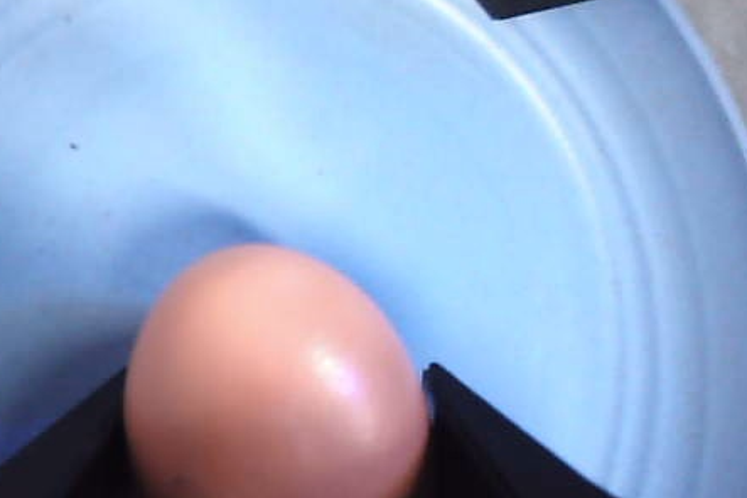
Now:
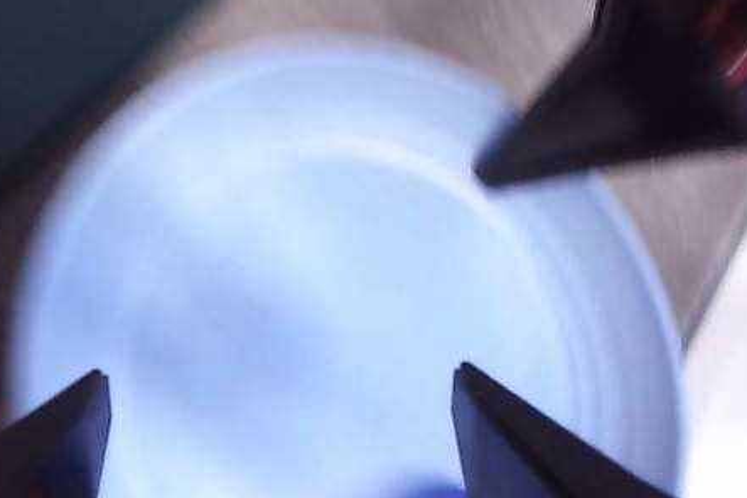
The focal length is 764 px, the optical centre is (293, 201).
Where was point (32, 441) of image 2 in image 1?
on the gripper
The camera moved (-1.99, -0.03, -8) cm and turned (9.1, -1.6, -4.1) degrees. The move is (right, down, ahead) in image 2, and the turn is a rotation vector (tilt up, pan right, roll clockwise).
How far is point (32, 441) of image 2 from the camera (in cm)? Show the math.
Match in image 1: it moves with the camera, so can't triangulate
Depth by eye ≈ 9.8 cm
